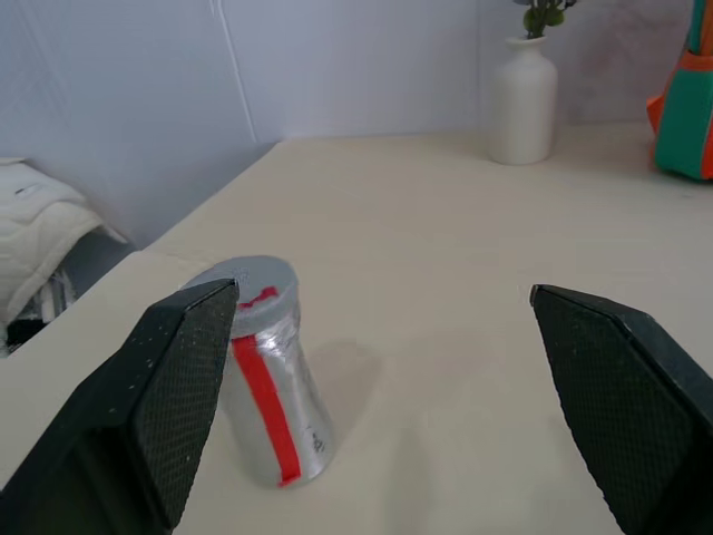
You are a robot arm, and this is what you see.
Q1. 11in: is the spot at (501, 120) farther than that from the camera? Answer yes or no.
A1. yes

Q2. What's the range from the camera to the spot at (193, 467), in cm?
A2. 7.6cm, roughly.

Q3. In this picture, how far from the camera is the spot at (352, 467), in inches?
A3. About 8.8in from the camera.

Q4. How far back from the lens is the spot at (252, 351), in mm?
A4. Close to 172mm.

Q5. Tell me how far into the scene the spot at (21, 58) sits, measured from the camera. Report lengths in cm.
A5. Somewhere near 82.4cm.

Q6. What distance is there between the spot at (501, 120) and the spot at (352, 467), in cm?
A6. It comes to 44.1cm.

